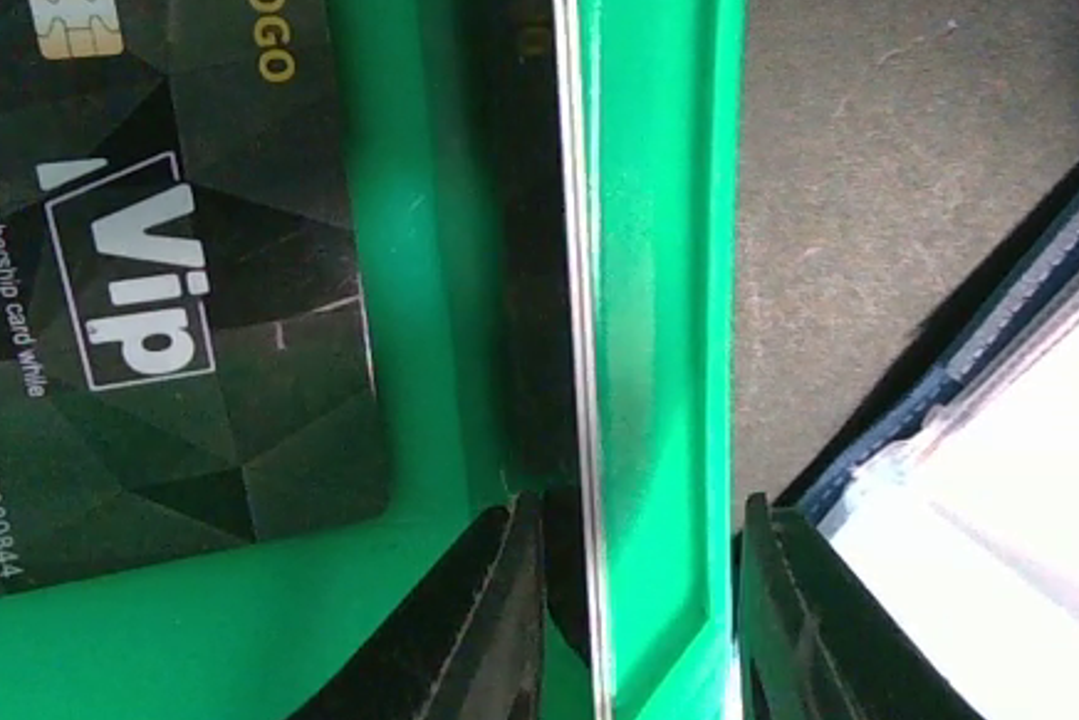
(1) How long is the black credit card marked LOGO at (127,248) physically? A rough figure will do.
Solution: Roughly 1 inch
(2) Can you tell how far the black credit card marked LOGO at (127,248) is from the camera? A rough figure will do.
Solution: Roughly 5 inches
